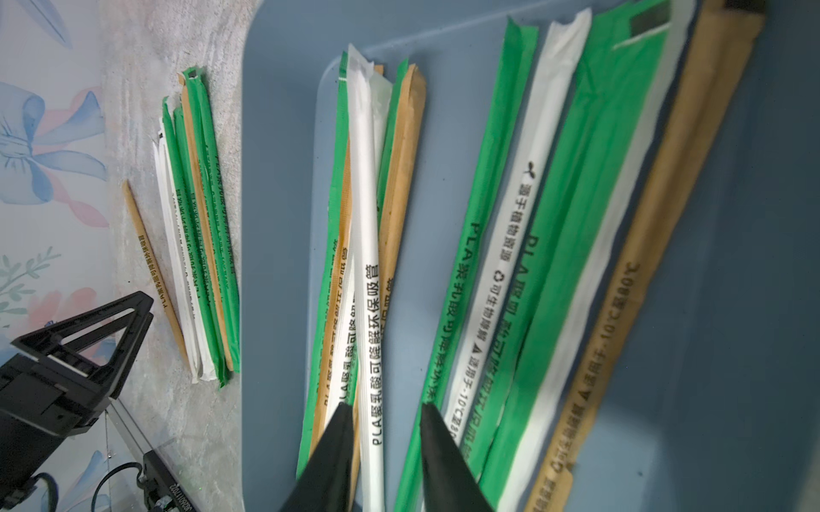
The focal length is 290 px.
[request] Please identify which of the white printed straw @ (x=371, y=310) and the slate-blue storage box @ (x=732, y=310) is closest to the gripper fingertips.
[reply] The white printed straw
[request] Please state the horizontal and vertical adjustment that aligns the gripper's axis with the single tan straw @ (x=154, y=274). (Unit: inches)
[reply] Left by 10.4 inches / down by 2.7 inches
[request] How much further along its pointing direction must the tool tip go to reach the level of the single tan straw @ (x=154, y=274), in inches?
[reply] 8.2 inches
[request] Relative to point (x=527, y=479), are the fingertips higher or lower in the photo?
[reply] Higher
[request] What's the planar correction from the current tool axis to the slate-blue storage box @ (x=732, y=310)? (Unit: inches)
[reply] Right by 3.8 inches / up by 1.5 inches
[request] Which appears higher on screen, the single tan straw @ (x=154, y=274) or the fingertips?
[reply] The single tan straw @ (x=154, y=274)
